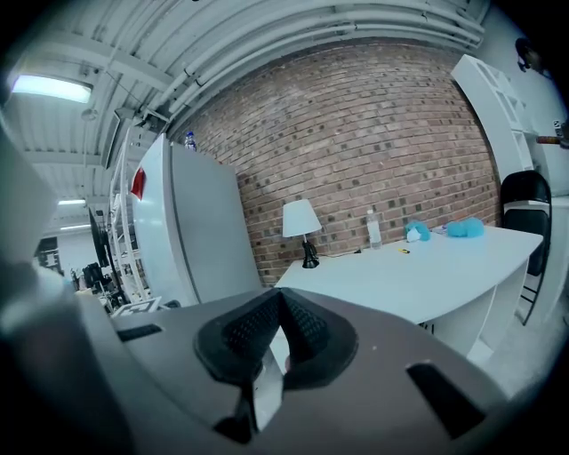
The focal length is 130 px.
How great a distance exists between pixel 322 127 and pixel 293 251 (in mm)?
810

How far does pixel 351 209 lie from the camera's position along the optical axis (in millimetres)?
719

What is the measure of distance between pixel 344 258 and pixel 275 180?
629 millimetres

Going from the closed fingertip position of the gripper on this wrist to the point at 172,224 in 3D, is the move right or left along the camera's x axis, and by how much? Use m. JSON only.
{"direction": "left", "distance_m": 0.402}

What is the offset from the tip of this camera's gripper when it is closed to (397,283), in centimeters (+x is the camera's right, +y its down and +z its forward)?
(36.0, 13.3, 21.5)

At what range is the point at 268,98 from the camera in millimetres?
812

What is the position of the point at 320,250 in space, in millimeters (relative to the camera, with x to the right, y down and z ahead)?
(225, 166, 798)

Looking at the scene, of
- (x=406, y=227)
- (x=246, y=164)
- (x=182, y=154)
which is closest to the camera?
(x=182, y=154)

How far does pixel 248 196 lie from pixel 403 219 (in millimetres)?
999

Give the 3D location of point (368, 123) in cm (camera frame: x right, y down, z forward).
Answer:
(51.3, -60.1, 62.4)

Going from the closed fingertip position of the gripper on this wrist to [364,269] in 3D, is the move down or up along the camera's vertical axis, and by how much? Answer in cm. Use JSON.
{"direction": "down", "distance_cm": 13.7}

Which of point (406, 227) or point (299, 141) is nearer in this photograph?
point (406, 227)

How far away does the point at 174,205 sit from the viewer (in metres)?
0.435

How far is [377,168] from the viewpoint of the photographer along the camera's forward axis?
0.645 metres

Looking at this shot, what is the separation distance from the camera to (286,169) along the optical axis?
823 mm

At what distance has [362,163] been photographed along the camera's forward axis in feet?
2.205

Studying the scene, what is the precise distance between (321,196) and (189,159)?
2.380 ft

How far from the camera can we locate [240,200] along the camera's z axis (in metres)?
0.880

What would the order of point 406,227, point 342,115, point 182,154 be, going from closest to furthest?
point 182,154 < point 406,227 < point 342,115

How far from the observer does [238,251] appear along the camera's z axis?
75.3 centimetres

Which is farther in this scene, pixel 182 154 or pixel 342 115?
pixel 342 115

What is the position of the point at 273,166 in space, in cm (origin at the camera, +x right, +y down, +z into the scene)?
(-6.9, -37.5, 85.1)

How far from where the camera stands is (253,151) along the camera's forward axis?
34.94 inches

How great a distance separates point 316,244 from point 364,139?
2.294 feet

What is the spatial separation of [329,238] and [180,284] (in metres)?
0.760

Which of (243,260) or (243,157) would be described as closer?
(243,260)

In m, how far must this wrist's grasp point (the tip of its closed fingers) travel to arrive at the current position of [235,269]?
0.671
